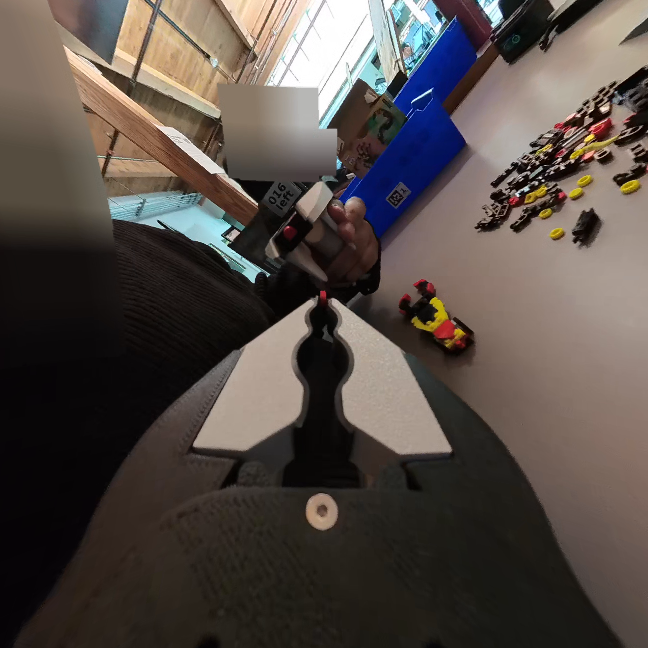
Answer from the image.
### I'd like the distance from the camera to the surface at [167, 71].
Depth: 375.6 centimetres.

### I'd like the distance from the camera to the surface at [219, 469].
Depth: 6.0 centimetres.

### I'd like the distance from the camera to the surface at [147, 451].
Depth: 6.4 centimetres.

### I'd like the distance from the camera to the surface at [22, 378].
Depth: 14.5 centimetres.

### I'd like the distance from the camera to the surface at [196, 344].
Depth: 24.1 centimetres.

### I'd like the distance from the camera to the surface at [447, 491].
Depth: 5.7 centimetres.

